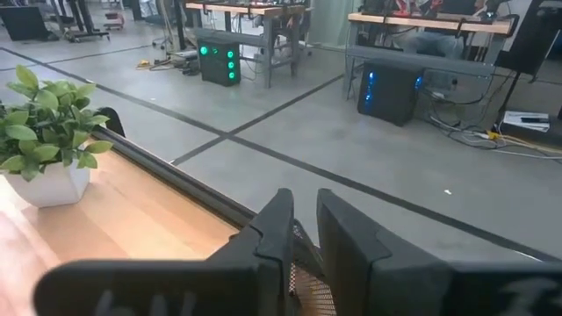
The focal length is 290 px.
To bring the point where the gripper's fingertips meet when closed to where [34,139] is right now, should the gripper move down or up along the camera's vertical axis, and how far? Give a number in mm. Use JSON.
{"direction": "up", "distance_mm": 35}

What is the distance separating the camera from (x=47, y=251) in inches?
12.17

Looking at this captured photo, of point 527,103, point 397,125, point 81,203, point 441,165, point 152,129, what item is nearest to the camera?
point 81,203

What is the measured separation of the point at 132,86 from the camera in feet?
10.78

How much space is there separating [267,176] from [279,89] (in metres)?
1.68

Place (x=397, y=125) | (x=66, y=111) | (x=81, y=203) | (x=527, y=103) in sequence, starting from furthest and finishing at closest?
(x=527, y=103)
(x=397, y=125)
(x=81, y=203)
(x=66, y=111)

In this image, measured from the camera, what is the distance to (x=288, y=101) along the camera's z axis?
2974 millimetres

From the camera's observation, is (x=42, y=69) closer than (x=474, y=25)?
No

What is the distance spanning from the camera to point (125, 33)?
17.478 ft

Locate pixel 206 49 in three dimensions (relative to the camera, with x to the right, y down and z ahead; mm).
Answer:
(-858, -1244, 3331)

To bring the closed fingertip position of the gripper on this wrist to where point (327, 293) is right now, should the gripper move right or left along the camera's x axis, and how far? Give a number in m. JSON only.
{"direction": "right", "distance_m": 0.036}

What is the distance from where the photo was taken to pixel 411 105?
2506mm

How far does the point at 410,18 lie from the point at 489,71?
2.480 ft

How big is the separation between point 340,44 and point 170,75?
106.25 inches

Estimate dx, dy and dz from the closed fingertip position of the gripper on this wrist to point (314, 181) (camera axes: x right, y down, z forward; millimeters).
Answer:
(213, 145, 1718)

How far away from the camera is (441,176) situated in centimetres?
190.5

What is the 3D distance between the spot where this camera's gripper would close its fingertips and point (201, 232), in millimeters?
260

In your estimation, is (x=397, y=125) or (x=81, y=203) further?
(x=397, y=125)

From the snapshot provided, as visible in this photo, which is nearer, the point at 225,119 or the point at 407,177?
the point at 407,177

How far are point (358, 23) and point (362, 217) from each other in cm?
294.9

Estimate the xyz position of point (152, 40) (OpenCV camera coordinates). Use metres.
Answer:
(-2.251, -2.026, 4.993)

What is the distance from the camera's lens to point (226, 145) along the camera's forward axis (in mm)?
2196

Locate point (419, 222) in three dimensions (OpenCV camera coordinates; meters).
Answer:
(0.763, 0.366, 1.551)

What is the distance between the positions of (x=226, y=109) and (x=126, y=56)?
109.77 inches

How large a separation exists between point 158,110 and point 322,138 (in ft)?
5.29

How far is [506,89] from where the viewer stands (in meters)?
3.12

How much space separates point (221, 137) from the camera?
231.0 centimetres
